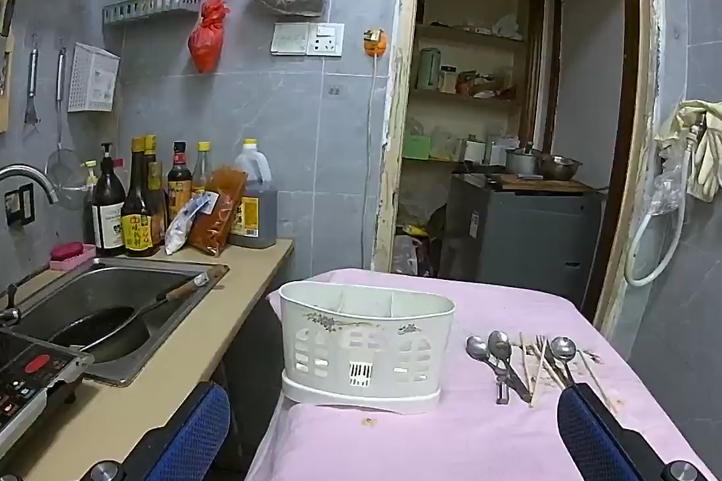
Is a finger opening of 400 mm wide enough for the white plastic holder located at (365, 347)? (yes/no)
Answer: Yes
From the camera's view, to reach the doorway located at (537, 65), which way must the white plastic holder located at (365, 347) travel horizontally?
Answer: right
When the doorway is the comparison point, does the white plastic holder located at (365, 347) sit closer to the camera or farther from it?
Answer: closer
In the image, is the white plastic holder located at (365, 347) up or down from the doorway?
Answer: down
